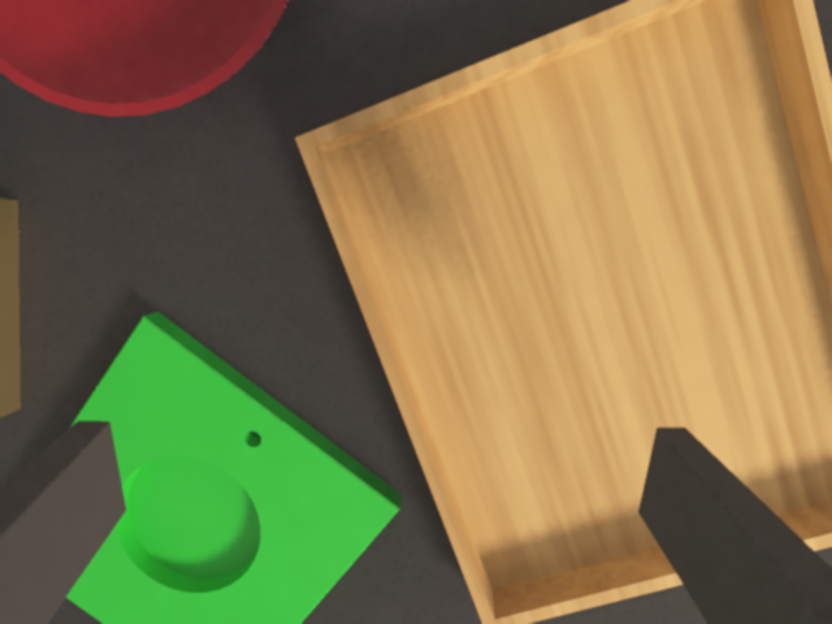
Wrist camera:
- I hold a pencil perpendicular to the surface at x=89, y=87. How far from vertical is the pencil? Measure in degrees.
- 57 degrees.
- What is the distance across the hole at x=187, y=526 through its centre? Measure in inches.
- 2 in.
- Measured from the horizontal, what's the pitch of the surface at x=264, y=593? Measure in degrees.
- 0 degrees.
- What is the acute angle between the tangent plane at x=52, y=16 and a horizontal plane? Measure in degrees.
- 36 degrees.
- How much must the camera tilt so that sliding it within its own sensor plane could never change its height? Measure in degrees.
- 11 degrees.
